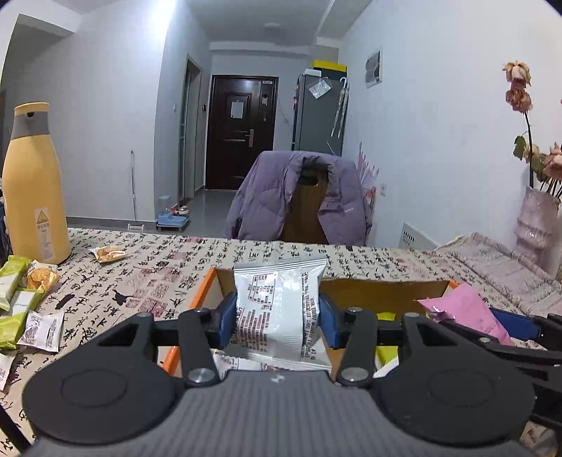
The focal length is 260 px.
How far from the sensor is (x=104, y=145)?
7.129 feet

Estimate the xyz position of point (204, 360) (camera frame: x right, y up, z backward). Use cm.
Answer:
(-2.1, -3.6, -6.7)

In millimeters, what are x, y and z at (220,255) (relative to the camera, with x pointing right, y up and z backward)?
(-112, -40, -490)

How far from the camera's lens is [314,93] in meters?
2.60

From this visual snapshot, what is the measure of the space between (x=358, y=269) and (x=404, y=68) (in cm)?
160.5

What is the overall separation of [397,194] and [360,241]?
2.185 ft

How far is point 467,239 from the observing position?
689 mm

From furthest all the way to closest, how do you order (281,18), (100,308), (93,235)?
(281,18) → (93,235) → (100,308)

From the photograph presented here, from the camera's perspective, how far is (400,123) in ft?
4.88

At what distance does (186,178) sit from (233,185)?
3.660 ft

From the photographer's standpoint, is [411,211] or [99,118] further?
[99,118]

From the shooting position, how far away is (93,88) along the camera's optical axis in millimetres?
1932

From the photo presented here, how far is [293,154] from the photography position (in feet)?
3.59

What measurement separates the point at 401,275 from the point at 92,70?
3198 millimetres

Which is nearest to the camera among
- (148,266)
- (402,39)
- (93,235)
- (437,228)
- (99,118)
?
(148,266)

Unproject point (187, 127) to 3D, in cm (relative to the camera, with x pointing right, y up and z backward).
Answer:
(-132.1, 153.4, -339.6)

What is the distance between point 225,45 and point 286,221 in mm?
4004

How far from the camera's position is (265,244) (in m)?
0.57

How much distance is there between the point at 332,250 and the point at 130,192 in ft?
8.18

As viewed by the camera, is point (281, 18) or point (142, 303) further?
point (281, 18)

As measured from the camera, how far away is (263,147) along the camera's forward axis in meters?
4.41

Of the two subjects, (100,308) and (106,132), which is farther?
(106,132)

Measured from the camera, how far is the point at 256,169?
1.09 meters
